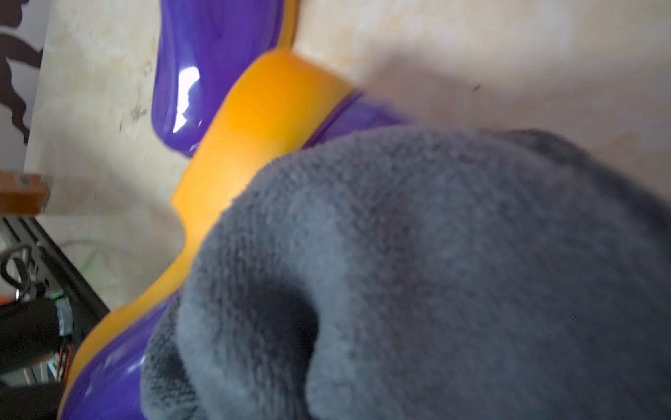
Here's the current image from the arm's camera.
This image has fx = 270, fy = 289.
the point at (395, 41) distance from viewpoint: 13.8 cm
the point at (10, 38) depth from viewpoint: 39.0 cm
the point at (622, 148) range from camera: 10.1 cm
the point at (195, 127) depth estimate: 15.2 cm
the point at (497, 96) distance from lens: 11.8 cm
